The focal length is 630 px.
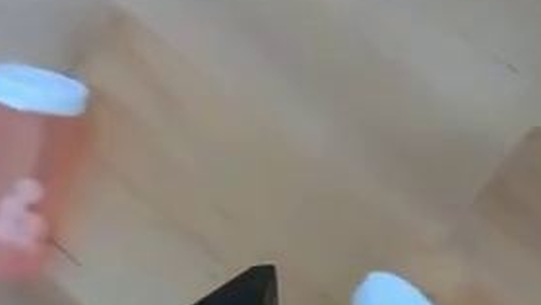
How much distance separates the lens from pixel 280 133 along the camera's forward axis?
186mm

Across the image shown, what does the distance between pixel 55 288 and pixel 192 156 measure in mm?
70

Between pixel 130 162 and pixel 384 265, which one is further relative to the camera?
pixel 130 162

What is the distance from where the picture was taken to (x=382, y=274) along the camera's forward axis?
6.77 inches

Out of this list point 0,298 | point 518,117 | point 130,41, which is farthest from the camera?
point 0,298

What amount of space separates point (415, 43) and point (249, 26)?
49 mm

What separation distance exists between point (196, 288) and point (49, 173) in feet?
0.192

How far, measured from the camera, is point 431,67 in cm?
16.7

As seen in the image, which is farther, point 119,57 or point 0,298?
point 0,298

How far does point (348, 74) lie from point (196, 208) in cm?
6.3

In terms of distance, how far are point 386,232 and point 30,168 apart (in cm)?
11.2

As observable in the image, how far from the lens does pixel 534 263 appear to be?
161 millimetres

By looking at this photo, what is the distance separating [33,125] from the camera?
0.199 metres

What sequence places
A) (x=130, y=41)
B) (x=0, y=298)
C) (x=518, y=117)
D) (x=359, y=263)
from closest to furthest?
(x=518, y=117) < (x=359, y=263) < (x=130, y=41) < (x=0, y=298)

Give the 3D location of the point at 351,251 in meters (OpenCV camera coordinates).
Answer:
(0.024, 0.029, 0.181)

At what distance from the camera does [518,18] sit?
6.20 inches

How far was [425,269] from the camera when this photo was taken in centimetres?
17.2

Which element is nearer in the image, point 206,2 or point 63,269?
point 206,2

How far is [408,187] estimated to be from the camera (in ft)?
0.566

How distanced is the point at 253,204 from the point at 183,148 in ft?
0.092

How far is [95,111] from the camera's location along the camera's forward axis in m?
0.210

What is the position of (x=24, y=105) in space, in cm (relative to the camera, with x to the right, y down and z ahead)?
(-6.8, -1.3, 19.1)

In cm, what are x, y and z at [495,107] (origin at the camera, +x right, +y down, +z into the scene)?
(6.0, -1.2, 16.2)
